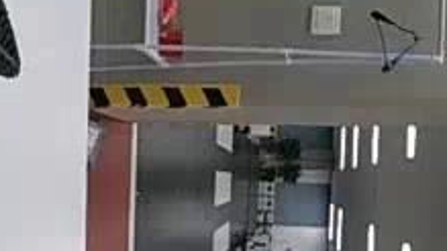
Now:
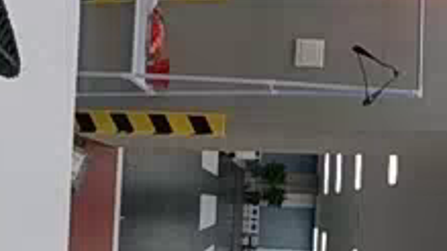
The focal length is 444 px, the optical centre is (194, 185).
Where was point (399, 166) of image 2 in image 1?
[417, 138]
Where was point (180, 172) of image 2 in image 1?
[195, 148]
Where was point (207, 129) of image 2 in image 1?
[221, 101]
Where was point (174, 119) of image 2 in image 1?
[188, 92]
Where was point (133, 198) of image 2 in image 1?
[148, 174]
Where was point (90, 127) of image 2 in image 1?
[104, 102]
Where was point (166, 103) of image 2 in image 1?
[180, 75]
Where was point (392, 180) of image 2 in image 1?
[411, 153]
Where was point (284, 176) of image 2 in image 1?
[299, 152]
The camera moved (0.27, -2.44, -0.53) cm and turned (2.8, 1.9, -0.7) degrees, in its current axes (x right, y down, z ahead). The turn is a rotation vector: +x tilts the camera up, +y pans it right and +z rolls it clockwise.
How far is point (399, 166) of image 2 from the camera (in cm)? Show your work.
Match in image 1: (417, 138)
Lens distortion: small
Without the rotation = (417, 138) rotated by (-2.8, -1.9, 0.7) degrees = (398, 163)
Parallax in y = 163 - 166 = -3 px, too small to triangulate
Estimated depth ≈ 576.1 cm
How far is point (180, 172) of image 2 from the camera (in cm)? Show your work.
Match in image 1: (195, 148)
Lens distortion: small
Without the rotation = (195, 148) rotated by (-2.8, -1.9, 0.7) degrees = (181, 170)
Parallax in y = 170 - 172 = -2 px, too small to triangulate
Estimated depth ≈ 513.1 cm
